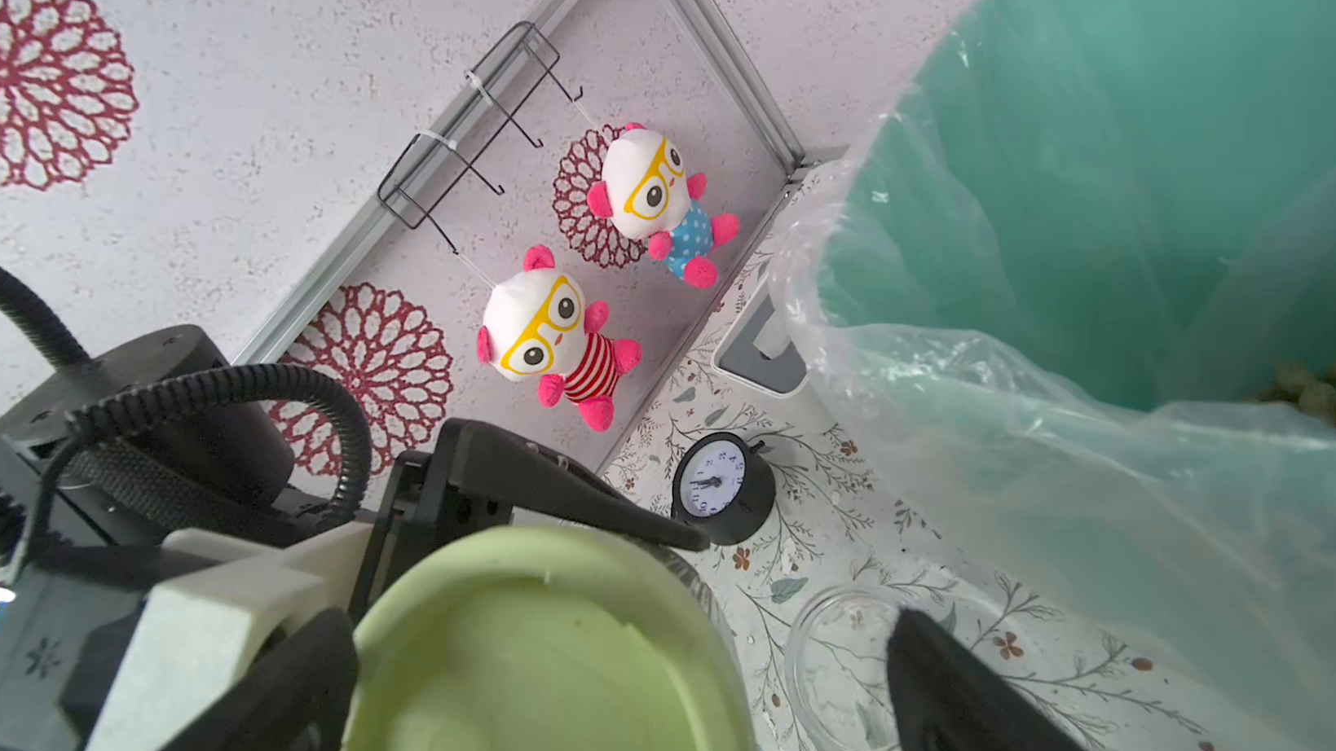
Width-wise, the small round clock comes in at 9.5cm.
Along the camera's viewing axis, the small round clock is 48.7cm out.
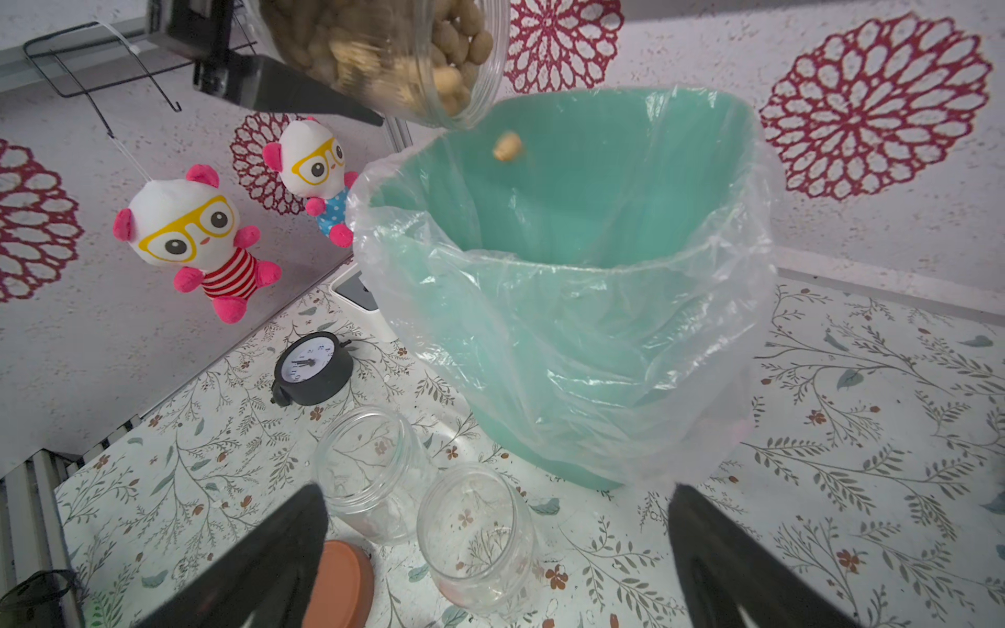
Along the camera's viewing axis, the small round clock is 46.4cm out.
